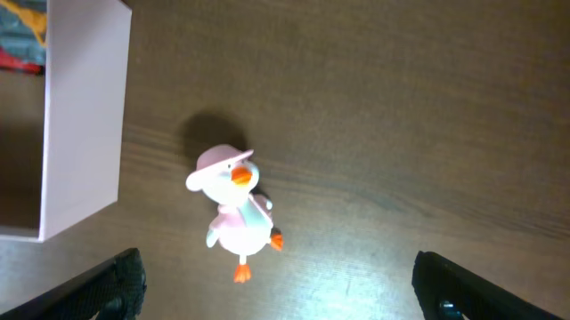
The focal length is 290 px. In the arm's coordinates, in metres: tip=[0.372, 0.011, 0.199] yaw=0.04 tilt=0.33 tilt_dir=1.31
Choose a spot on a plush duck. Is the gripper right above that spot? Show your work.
Plush duck: pixel (224, 177)
Where the gripper would land: (263, 170)
Offset right in the picture: about -0.035 m
Offset up in the picture: about 0.001 m
Picture right, in the arm's axes = (cos(yaw), sin(yaw)) = (cos(0.04), sin(0.04)) = (0.999, 0.040)
Picture up, in the arm's axes = (-sin(yaw), cos(yaw)) = (-0.040, 0.999)
Move = offset right * picture right + offset up * picture up = -0.035 * (0.999, 0.040) + 0.001 * (-0.040, 0.999) = (-0.035, 0.000) m
New position = tip + move = (0.372, 0.011) + (-0.035, 0.000) = (0.337, 0.011) m
Length of the move = sqrt((-0.035)^2 + 0.000^2) = 0.035 m
Lined up (within 0.02 m)? 0.035 >= 0.02, so no
